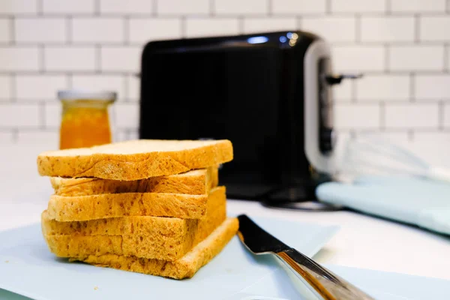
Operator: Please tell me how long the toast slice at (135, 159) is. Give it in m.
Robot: 0.153 meters
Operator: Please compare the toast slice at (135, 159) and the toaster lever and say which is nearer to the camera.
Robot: the toast slice
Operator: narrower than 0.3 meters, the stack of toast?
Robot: yep
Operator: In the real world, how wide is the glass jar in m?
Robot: 0.064 meters
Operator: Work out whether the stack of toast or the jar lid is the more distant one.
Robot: the jar lid
